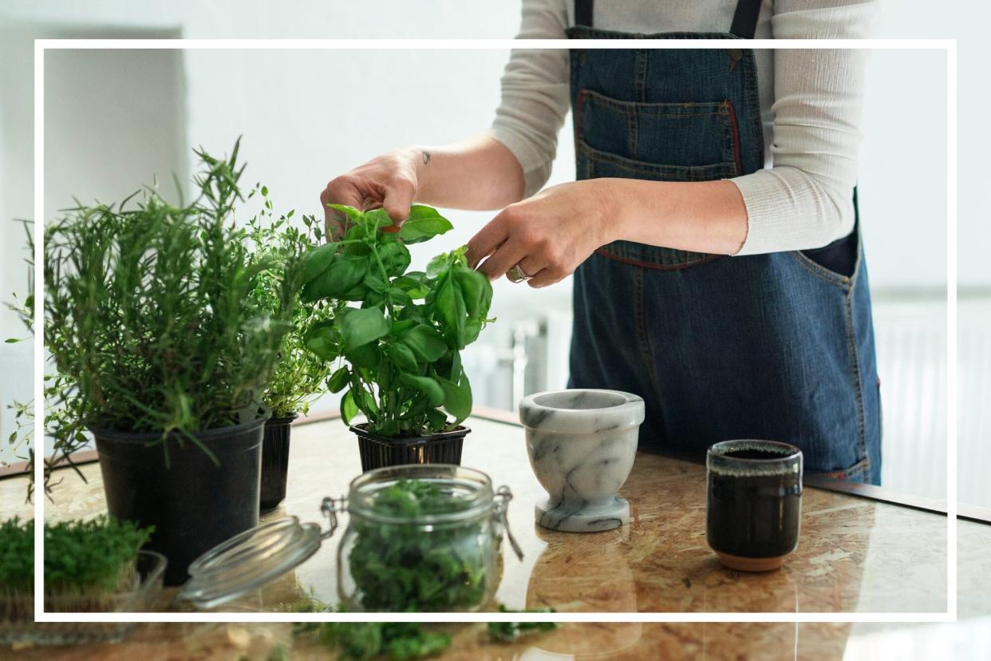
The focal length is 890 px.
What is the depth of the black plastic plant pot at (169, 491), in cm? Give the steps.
Edge pixels: (104, 490), (260, 490)
Physical span ≈ 11.8 cm
Span in pixels = 260 − 104 = 156 px
Depth = focal length × physical span ÷ span in pixels = 890 × 11.8 ÷ 156 = 67.3 cm
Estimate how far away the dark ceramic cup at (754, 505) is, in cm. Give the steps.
Edge pixels: (754, 439), (754, 572)
Physical span ≈ 10.7 cm
Span in pixels = 572 − 439 = 133 px
Depth = focal length × physical span ÷ span in pixels = 890 × 10.7 ÷ 133 = 71.6 cm
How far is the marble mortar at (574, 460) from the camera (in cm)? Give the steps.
Edge pixels: (581, 389), (581, 533)
Physical span ≈ 13.1 cm
Span in pixels = 533 − 389 = 144 px
Depth = focal length × physical span ÷ span in pixels = 890 × 13.1 ÷ 144 = 81.0 cm
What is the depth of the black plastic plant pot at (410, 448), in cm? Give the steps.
Edge pixels: (349, 429), (470, 430)
Physical span ≈ 11.2 cm
Span in pixels = √((470 − 349)² + (430 − 429)²) = 121 px
Depth = focal length × physical span ÷ span in pixels = 890 × 11.2 ÷ 121 = 82.4 cm
